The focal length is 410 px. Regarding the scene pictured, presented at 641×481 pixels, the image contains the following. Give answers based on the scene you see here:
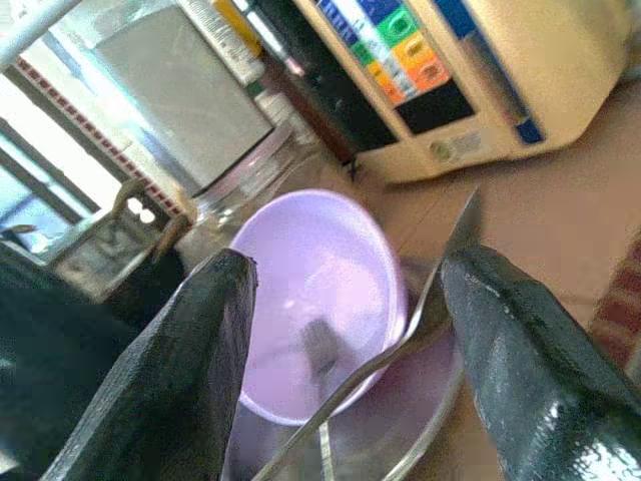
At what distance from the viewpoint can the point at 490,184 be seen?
0.324 metres

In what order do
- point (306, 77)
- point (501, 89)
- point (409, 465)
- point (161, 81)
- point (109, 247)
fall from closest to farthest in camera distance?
point (409, 465) → point (501, 89) → point (161, 81) → point (306, 77) → point (109, 247)

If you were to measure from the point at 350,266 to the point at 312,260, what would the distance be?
0.032 m

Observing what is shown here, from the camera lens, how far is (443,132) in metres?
0.309

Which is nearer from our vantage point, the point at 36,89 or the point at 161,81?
the point at 161,81

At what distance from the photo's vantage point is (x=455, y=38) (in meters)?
0.248

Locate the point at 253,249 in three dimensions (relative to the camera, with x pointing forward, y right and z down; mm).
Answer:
(296, -48, 9)

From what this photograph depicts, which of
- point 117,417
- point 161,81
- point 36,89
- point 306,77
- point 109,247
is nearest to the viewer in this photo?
point 117,417

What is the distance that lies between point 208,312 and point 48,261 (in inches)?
22.51

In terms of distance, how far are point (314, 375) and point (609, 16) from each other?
0.316 metres

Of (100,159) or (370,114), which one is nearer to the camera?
(370,114)

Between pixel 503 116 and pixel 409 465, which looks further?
pixel 503 116

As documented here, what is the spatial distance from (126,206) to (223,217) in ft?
0.935

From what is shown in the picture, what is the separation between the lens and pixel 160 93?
0.341 m

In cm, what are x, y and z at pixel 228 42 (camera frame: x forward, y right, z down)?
(37.2, -8.4, -18.0)

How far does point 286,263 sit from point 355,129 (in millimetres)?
167

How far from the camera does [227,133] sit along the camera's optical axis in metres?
0.360

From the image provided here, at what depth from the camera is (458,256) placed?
94 mm

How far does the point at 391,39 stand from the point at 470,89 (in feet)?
0.215

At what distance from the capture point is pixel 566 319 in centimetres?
6.7

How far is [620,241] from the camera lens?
208 millimetres

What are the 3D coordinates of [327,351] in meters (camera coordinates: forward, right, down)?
(0.265, 0.005, 0.076)

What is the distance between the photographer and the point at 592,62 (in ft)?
0.845
